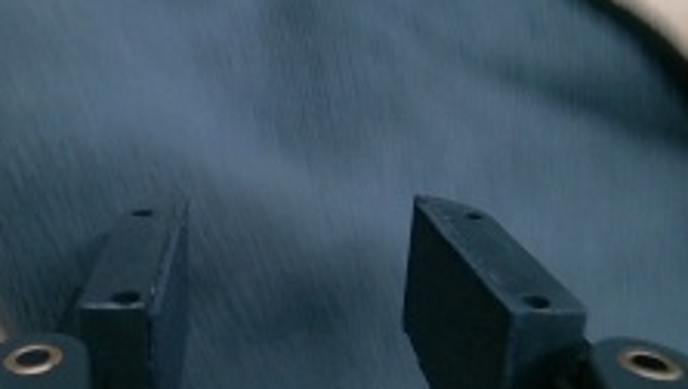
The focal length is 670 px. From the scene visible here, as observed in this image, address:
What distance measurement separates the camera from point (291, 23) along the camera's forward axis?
0.578 feet

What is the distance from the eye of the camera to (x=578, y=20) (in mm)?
209

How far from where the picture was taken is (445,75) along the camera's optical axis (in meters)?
0.187

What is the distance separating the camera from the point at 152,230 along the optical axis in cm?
8.7

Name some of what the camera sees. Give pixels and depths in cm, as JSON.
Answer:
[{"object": "cloth", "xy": [322, 60], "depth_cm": 17.3}]

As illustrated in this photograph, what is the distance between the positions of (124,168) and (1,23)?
4.0 centimetres

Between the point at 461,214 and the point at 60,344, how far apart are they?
5.8 cm

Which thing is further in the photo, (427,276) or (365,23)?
(365,23)

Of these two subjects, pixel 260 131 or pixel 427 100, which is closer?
pixel 260 131

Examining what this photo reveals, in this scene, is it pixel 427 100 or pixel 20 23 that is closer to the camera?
pixel 20 23

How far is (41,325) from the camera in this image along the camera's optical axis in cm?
9.3

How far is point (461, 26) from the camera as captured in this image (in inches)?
7.81

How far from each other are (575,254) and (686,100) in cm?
6.9

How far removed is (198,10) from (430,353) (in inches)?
4.38

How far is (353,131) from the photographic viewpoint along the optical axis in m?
0.166

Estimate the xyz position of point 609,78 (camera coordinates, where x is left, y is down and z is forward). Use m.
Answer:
(-0.073, -0.032, 0.204)

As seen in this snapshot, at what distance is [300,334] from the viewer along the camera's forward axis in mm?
115

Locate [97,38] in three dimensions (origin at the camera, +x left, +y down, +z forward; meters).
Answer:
(0.052, -0.033, 0.136)
